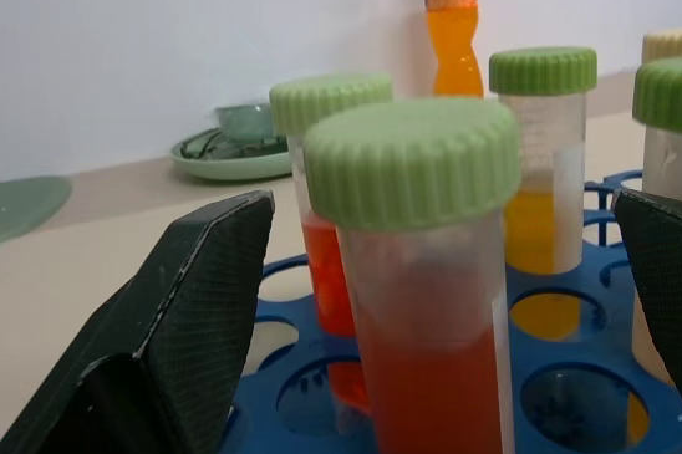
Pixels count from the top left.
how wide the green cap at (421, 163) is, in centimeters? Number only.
3.4
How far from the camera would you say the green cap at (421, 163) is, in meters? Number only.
0.072
